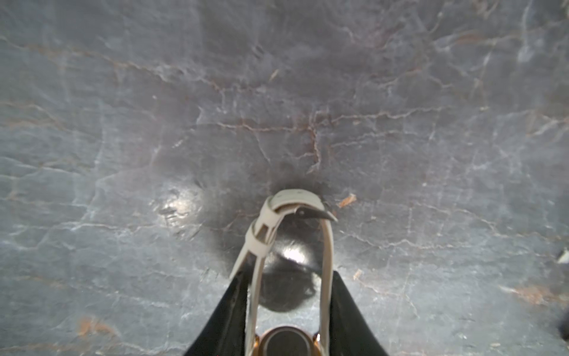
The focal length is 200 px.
Would you say the buckle at pixel column 312, row 213 is less than 1 cm from the gripper's fingertips? (Y/N) -> N.
how far forward along the tool axis is the watch at pixel column 295, row 197 relative to the finger tips
Answer in a sentence. -> It's 0.6 cm.
does the gripper's pointing line pass within 1.9 cm of the watch at pixel column 295, row 197
(Y/N) -> N.
